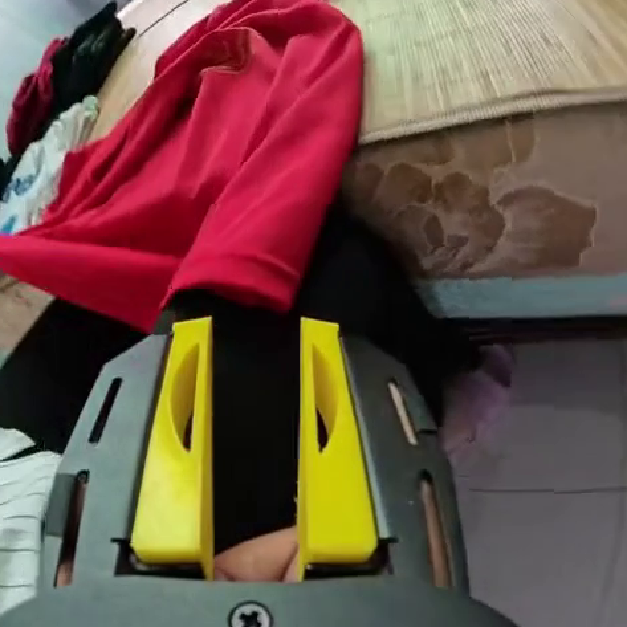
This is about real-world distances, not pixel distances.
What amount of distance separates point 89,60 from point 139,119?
718 millimetres

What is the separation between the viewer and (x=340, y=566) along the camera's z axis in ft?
0.20

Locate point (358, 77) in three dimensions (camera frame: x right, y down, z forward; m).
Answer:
(0.045, -0.204, 0.294)

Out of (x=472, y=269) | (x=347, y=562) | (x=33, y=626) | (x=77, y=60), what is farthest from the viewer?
(x=77, y=60)

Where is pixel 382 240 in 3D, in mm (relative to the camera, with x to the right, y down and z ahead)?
(64, -66, 340)

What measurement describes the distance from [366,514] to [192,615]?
0.126 ft

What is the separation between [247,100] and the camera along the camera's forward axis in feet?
1.19

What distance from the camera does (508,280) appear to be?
0.36 metres

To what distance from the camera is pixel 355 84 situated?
28.9 cm

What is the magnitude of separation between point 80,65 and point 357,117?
102.7 centimetres

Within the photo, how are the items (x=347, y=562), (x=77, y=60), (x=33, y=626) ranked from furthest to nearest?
(x=77, y=60)
(x=347, y=562)
(x=33, y=626)

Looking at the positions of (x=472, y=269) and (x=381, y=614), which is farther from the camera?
(x=472, y=269)

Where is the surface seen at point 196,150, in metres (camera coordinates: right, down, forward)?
(-0.117, -0.173, 0.362)

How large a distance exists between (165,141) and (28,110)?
36.66 inches

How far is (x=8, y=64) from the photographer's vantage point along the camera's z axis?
179.9cm

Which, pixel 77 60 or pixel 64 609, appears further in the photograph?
pixel 77 60

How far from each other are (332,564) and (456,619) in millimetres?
25

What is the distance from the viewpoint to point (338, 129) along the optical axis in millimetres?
269

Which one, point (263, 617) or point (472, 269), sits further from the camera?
point (472, 269)

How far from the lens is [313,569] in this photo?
2.36 inches

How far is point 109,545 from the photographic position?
0.05 meters

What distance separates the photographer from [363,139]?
0.28m

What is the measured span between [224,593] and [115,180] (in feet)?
1.65
